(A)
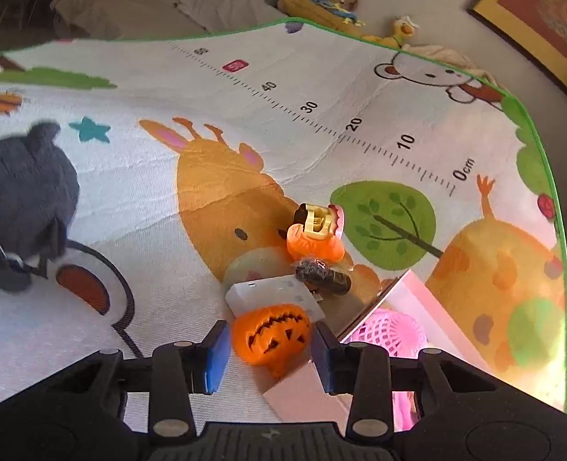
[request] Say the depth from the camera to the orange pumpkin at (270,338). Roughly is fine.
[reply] 21 cm
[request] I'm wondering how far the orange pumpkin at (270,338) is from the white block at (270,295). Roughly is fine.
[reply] 5 cm
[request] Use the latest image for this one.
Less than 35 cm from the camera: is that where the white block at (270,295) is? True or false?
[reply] True
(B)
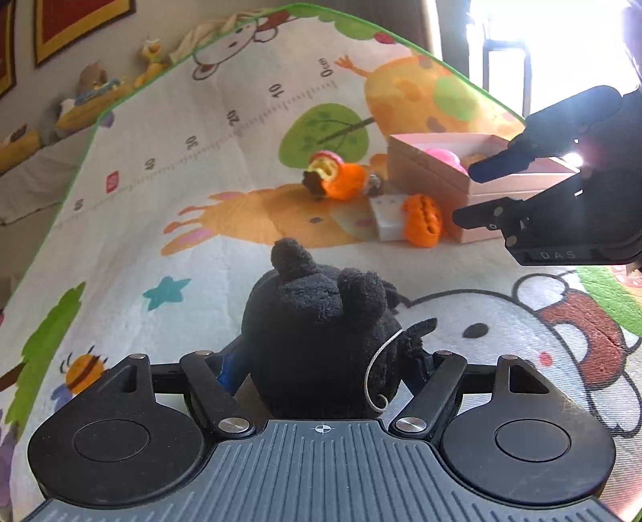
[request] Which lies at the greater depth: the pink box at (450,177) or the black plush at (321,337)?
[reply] The pink box
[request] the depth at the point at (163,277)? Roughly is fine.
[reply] 25 cm
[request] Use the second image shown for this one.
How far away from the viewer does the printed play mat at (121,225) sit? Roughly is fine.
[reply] 45 cm
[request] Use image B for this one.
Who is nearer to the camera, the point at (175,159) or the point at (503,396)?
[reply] The point at (503,396)
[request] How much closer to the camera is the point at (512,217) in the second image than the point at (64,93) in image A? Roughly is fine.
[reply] 17 cm
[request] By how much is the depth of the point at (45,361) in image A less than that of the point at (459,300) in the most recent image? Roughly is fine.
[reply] 8 cm
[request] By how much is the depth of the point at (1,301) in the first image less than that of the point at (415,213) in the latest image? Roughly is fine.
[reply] 13 cm
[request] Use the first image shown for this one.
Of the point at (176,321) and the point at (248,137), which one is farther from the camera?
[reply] The point at (248,137)
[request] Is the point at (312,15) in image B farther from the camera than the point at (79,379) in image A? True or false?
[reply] True
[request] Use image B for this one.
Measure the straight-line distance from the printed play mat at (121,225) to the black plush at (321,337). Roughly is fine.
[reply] 51 cm
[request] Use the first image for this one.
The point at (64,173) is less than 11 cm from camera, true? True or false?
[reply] False
